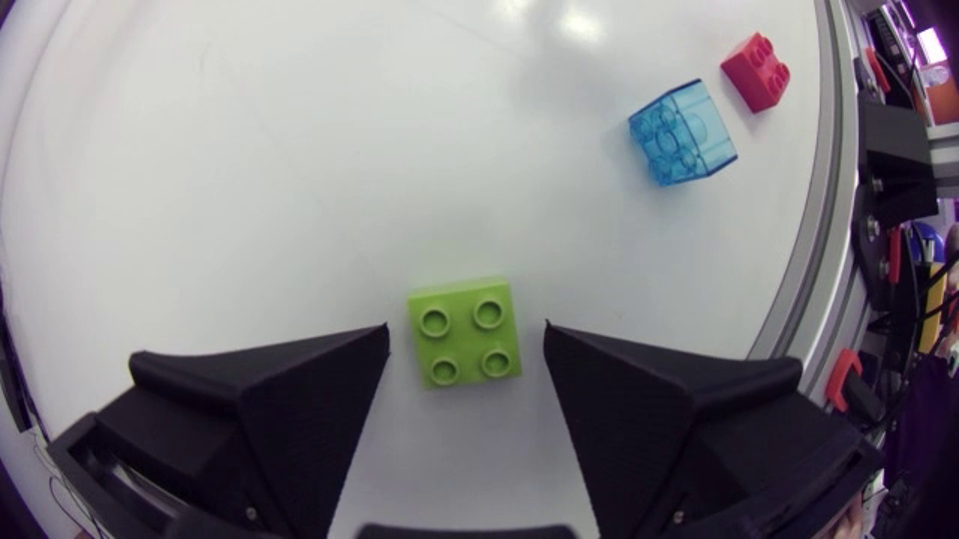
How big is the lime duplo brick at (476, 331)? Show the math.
True span ≈ 3.2 cm
Edge pixels: (412, 340), (514, 326)
Apparent span = √((514 - 412)² + (340 - 326)²) = 103 px
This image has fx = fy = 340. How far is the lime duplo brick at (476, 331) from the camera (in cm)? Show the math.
Distance = focal length × true span / apparent span = 340 × 3.2 / 103 = 10.6 cm
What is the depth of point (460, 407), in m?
0.122
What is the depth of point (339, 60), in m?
0.117
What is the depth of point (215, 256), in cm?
11.8
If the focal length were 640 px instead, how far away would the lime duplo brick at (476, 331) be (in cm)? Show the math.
Distance = focal length × true span / apparent span = 640 × 3.2 / 103 = 19.9 cm
